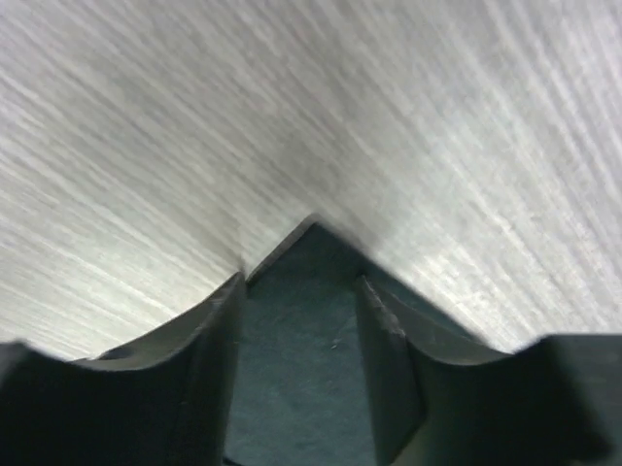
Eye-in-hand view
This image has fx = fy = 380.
> Please report the distance between the lens and the surface at column 410, row 264. (in mm) Digits only.
152
> is the surface at column 416, row 174 closer than 60 mm to the camera
No
> Tell me: the surface at column 263, row 132 or the surface at column 317, row 241, which is nearer the camera?
surface at column 263, row 132
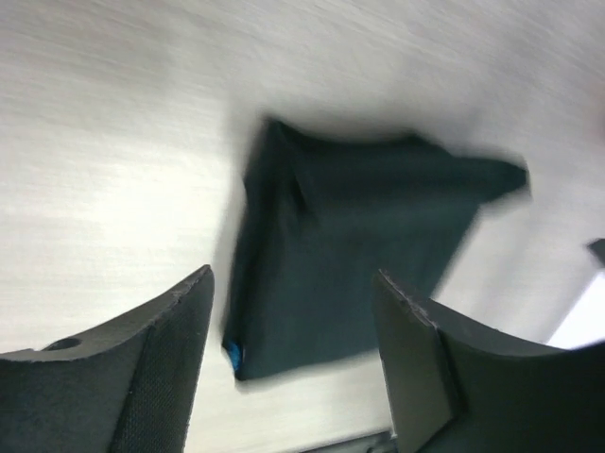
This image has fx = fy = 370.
> Please report the distance between the lens and the surface at column 304, row 78. (in mm) Digits only.
262
> is the surface at column 110, row 330 closer than 200 mm to the camera
Yes
> Tell me: the surface at column 478, row 289 or the surface at column 43, row 125, which is nearer the camera?
surface at column 43, row 125
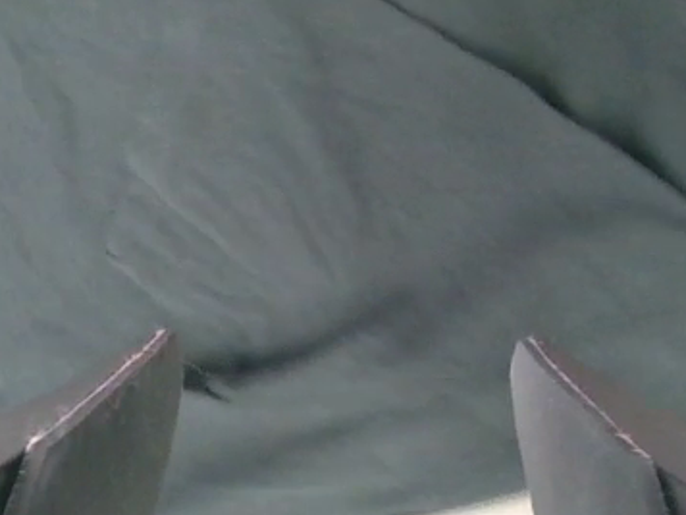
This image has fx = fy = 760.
> Please report the distance between the lens and the surface at column 280, row 199. (in mm) Digits only.
313
> is the surface at column 515, row 108 closer than 300 mm to the camera
Yes
> Tell me: the surface at column 596, row 290 or the surface at column 278, row 419, which is nearer the camera?
surface at column 596, row 290
